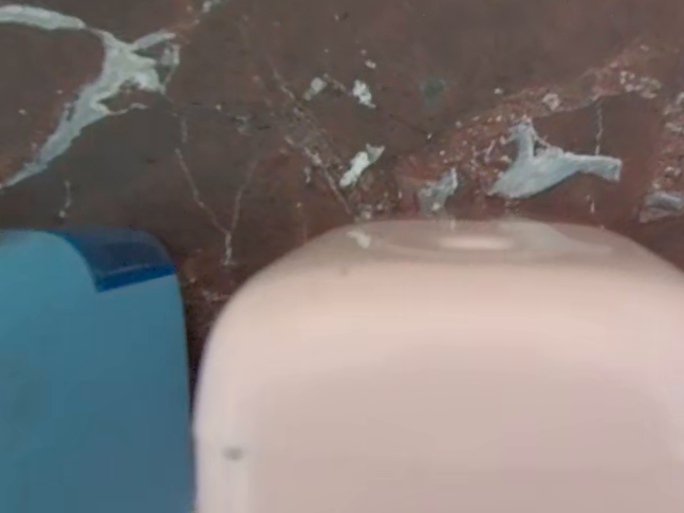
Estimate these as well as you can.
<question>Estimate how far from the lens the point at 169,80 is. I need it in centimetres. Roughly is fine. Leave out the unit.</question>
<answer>16</answer>
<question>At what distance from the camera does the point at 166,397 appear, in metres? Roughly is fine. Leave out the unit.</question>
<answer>0.15</answer>
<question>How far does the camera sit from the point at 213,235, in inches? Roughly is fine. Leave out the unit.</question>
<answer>6</answer>
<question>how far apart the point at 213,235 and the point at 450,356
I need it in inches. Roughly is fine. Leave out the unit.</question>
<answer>4</answer>
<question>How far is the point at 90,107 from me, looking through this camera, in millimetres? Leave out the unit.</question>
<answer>165</answer>
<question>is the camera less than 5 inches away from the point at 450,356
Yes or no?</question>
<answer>Yes.</answer>
